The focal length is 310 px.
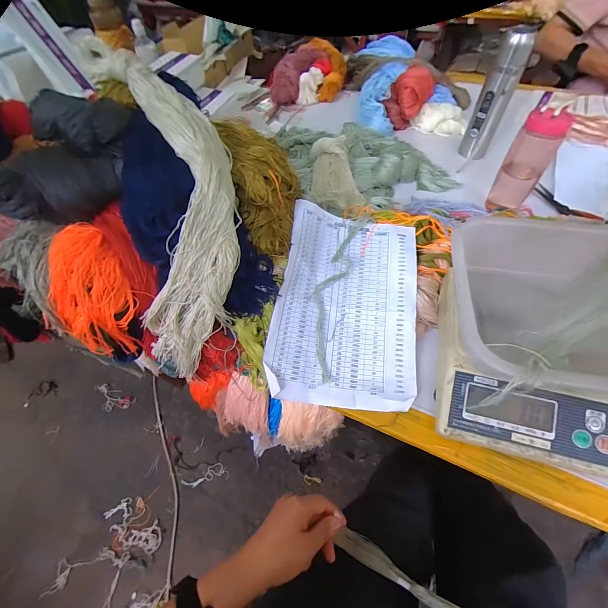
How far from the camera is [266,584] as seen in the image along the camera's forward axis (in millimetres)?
330

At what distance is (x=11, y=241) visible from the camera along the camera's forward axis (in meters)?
0.40

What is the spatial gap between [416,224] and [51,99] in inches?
20.12

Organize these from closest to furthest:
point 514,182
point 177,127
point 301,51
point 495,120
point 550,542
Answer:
1. point 177,127
2. point 514,182
3. point 495,120
4. point 550,542
5. point 301,51

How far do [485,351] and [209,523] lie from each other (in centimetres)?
91.6

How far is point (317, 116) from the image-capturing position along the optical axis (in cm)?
89.3

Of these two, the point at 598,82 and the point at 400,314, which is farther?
the point at 598,82

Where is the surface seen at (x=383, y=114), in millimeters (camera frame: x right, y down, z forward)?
(203, -483, 778)

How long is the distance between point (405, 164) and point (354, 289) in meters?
0.37

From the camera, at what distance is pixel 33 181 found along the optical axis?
349 millimetres

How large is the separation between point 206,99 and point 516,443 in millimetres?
874

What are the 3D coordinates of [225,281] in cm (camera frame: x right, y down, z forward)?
(-9.5, -2.7, 36.8)

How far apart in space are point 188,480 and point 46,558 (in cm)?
44.3

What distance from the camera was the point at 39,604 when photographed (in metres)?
0.79

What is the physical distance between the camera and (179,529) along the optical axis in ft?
2.77

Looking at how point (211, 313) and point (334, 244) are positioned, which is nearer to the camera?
point (211, 313)

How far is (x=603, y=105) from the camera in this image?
87.4 cm

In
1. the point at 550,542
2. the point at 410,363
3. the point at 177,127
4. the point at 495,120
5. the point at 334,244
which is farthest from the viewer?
the point at 550,542

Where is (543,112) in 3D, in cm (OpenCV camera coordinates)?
(37.7, -30.2, 48.1)

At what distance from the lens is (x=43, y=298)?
386mm

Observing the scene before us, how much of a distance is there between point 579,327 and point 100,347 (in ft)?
1.75

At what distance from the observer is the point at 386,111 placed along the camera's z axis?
2.608 feet

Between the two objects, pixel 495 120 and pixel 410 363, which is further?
pixel 495 120
